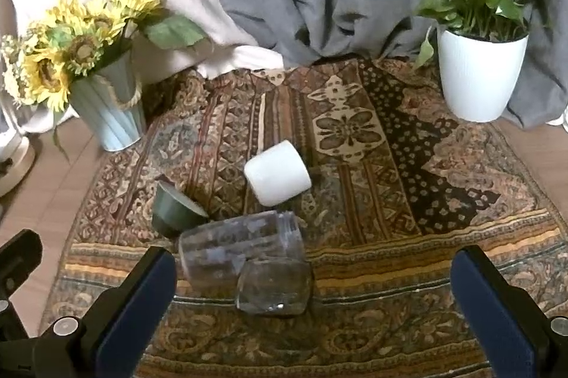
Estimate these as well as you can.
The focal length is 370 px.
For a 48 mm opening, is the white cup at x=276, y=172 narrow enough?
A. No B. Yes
A. No
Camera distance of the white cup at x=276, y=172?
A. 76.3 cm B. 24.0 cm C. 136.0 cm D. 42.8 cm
D. 42.8 cm
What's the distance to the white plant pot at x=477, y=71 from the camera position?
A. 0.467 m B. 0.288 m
A. 0.467 m
